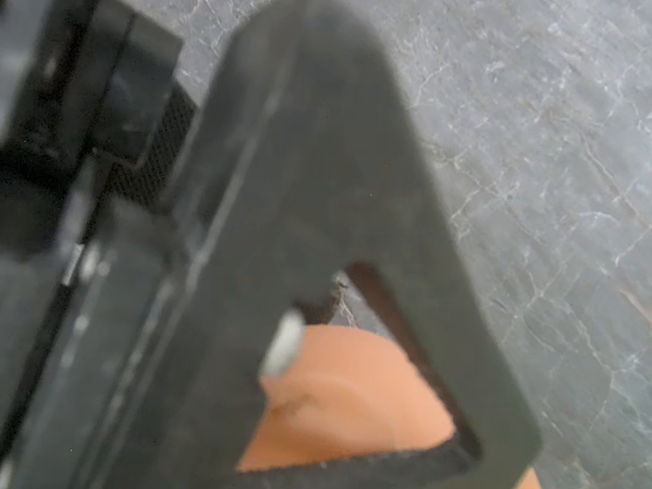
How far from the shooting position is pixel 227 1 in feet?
0.823

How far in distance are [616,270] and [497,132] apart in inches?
2.96

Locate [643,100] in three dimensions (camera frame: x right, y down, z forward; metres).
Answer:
(0.144, -0.060, 0.288)

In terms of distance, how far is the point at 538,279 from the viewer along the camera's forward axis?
0.784 feet

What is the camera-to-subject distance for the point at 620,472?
21.8cm

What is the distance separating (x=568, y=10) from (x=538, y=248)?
12.3cm

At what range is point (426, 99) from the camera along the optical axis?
258 mm

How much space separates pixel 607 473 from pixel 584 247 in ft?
0.289

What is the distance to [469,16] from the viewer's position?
282 mm

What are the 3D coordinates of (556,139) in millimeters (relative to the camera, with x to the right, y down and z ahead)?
(100, -42, 268)

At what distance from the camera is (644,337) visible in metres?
0.242

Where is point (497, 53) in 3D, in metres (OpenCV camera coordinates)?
(0.076, -0.082, 0.277)

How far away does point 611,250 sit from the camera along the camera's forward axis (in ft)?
0.832

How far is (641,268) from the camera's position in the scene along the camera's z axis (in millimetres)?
254

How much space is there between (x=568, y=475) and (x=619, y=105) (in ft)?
0.540

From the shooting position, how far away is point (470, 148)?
0.254 metres
